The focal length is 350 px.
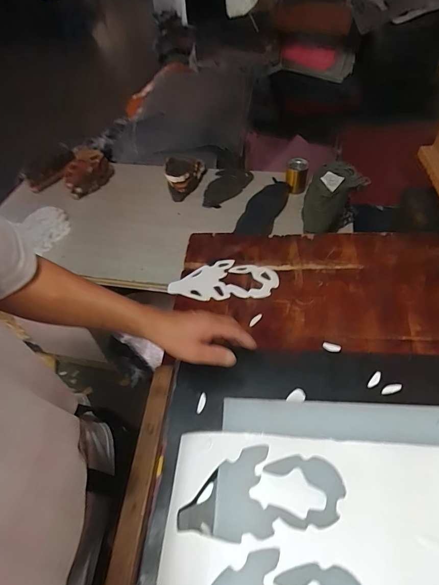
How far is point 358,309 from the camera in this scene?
65.9 cm

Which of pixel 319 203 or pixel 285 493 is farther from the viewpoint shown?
pixel 319 203

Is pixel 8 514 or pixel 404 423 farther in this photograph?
pixel 404 423

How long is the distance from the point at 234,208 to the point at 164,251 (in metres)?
0.284

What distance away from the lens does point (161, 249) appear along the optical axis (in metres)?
1.033

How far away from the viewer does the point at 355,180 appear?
3.009ft

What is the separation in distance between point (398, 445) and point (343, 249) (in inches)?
16.62

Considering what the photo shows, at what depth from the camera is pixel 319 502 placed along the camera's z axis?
1.486 ft

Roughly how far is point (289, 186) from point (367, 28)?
6.252 feet

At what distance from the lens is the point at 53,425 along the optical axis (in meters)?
0.379

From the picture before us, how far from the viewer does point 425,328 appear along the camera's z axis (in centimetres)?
62.3

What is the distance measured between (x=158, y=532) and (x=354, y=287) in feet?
1.763

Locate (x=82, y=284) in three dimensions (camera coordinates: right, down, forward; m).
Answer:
(-0.186, -0.012, 0.478)

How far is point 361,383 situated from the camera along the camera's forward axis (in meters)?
0.577

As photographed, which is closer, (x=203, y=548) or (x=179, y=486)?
(x=203, y=548)

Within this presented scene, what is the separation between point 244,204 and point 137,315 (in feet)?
2.498

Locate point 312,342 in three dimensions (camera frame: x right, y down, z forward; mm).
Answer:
(172, 91, 639)

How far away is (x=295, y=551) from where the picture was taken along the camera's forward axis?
42.5 centimetres

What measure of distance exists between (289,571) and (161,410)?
0.272 metres

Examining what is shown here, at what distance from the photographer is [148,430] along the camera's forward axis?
1.781ft

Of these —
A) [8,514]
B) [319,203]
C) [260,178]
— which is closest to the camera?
[8,514]

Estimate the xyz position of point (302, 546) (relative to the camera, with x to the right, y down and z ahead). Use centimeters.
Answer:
(10.2, 30.8, 42.7)

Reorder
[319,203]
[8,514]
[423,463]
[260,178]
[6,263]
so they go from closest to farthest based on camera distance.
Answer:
[8,514] < [6,263] < [423,463] < [319,203] < [260,178]
